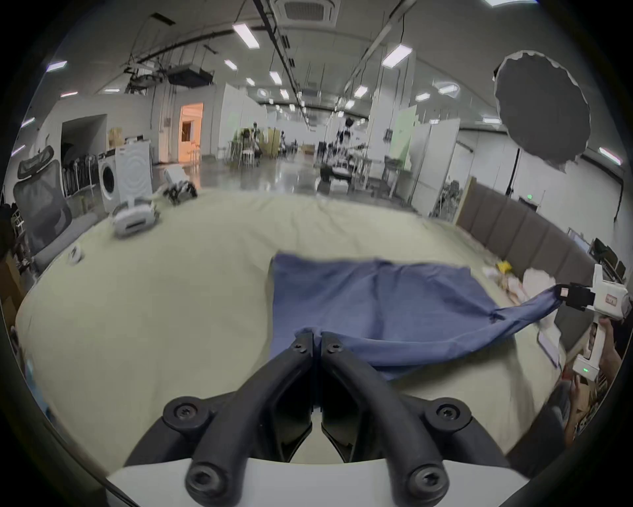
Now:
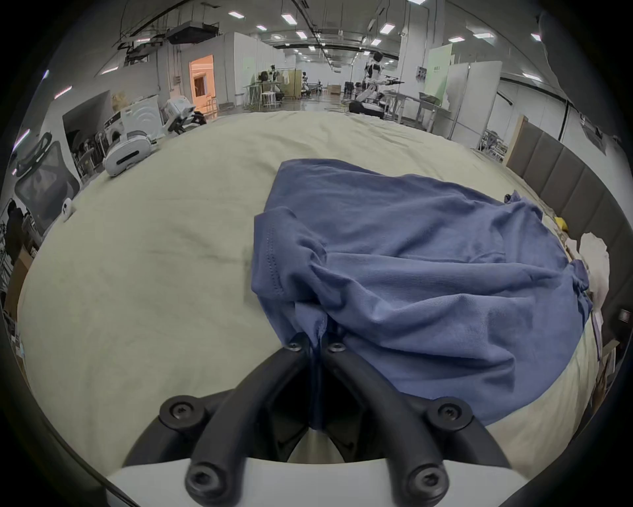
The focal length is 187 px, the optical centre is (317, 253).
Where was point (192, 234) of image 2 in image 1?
[221, 317]
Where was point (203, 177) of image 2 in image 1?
[215, 272]
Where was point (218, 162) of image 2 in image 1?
[221, 258]
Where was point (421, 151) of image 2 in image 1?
[367, 239]
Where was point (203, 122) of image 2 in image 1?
[194, 193]
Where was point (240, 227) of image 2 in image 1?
[249, 316]
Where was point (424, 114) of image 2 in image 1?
[389, 174]
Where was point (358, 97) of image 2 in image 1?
[329, 160]
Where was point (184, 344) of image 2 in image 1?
[230, 373]
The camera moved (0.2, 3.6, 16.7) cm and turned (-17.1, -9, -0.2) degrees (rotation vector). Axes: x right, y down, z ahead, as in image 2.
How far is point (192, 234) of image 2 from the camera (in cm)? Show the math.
Match in image 1: (221, 317)
Lens distortion: too large to triangulate
Depth ~ 14.9 cm
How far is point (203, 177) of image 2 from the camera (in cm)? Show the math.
Match in image 1: (215, 272)
Lens distortion: too large to triangulate
Depth ~ 22.2 cm
